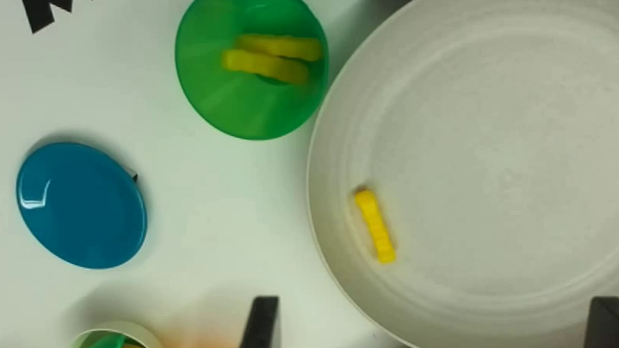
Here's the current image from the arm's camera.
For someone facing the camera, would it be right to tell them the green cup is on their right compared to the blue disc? No.
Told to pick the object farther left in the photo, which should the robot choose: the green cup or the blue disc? The blue disc.
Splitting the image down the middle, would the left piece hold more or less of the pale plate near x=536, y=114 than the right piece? Less.
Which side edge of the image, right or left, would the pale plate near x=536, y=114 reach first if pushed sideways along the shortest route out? Right.
